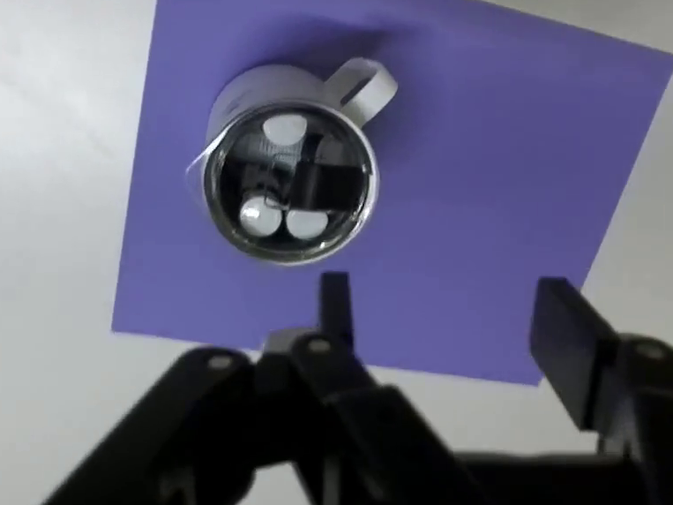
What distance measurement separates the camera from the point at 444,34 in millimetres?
390

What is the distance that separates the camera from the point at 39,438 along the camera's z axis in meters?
0.467

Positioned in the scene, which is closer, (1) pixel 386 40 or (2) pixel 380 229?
(1) pixel 386 40

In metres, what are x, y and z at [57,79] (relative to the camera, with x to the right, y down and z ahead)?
(-0.159, -0.098, 0.366)

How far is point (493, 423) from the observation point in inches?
20.89

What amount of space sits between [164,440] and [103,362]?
38.1 centimetres

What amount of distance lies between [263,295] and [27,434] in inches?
7.83

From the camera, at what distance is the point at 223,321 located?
45.0 cm

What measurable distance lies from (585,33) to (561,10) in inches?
0.88

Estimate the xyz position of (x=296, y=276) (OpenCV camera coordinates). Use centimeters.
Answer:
(-2.7, 1.7, 44.3)

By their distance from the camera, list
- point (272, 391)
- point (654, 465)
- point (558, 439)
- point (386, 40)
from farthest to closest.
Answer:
point (558, 439), point (386, 40), point (272, 391), point (654, 465)

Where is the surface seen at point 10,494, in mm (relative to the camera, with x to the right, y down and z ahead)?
(-244, 181, 484)

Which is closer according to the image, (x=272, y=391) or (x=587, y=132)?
(x=272, y=391)

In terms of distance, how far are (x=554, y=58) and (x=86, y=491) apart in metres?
0.394

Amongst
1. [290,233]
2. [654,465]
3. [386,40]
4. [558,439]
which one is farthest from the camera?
[558,439]

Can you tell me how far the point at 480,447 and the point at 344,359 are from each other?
0.456 metres

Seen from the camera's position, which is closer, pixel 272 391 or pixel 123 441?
pixel 123 441

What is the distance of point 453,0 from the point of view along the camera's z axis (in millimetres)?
382

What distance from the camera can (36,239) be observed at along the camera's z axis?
0.404 meters

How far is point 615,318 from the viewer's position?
19.85 inches

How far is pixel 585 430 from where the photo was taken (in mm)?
139

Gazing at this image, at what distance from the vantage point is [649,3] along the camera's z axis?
0.402 meters

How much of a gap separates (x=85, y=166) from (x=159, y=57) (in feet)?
0.264
